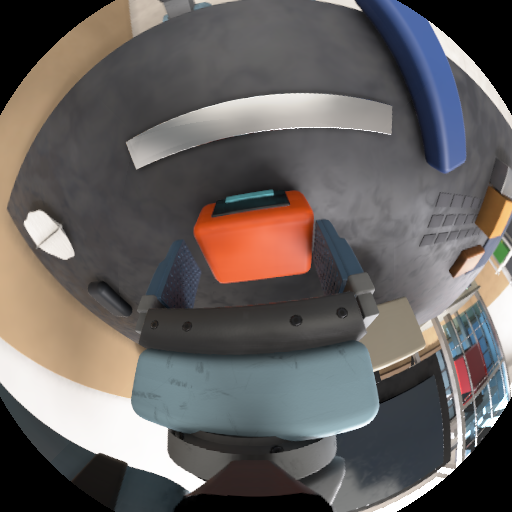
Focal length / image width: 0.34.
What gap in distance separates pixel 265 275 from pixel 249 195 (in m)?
0.069

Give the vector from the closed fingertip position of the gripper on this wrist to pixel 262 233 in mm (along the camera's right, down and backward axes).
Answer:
(8, -10, 10)

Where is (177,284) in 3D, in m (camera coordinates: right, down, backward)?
(-0.051, 0.019, -0.107)

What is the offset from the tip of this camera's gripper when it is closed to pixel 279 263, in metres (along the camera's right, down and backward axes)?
(0.023, 0.012, -0.012)

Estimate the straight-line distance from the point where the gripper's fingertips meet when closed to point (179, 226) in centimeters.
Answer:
8.3

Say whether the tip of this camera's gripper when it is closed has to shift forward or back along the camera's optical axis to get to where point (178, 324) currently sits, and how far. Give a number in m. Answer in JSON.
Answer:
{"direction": "back", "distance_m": 0.066}

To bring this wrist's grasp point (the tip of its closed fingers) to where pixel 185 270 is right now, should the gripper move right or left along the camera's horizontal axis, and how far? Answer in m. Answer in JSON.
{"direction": "left", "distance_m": 0.047}

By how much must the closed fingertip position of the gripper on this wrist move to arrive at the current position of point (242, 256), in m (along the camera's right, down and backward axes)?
(-0.007, 0.006, -0.005)

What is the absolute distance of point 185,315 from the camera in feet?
0.223

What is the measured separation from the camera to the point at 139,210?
0.146 meters

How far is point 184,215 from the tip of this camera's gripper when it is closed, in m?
0.076

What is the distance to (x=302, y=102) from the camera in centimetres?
8.6

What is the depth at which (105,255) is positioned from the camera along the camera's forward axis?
0.187m

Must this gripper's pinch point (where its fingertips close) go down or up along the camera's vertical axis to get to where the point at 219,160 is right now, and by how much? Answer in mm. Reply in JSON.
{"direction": "up", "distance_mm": 69}

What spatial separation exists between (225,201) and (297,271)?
0.277ft

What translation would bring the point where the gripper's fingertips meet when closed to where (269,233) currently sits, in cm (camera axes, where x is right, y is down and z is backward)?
(1.3, -1.0, 1.0)

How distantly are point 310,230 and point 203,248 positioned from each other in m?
0.081

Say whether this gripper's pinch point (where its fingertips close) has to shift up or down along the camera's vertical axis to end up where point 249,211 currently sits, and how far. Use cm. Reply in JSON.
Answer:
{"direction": "up", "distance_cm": 2.5}

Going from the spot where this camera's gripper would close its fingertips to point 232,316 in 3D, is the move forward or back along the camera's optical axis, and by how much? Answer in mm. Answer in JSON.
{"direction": "back", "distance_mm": 66}

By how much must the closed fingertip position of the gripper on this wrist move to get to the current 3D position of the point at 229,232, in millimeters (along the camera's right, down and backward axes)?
(-15, -11, 11)
